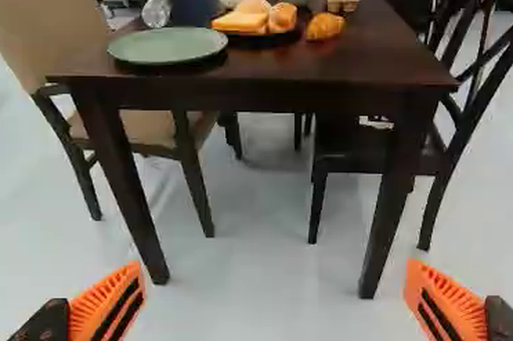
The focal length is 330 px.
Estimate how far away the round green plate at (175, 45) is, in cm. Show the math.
True size ≈ 23.8 cm
Edges: (108, 51), (226, 42)
Size in the image = √((226 − 108)² + (51 − 42)²) = 118 px
Distance = focal length × true size ÷ size in the image = 330 × 23.8 ÷ 118 = 66.6 cm
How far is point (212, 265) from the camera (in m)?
1.104
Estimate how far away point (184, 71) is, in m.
0.635
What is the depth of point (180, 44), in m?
0.731
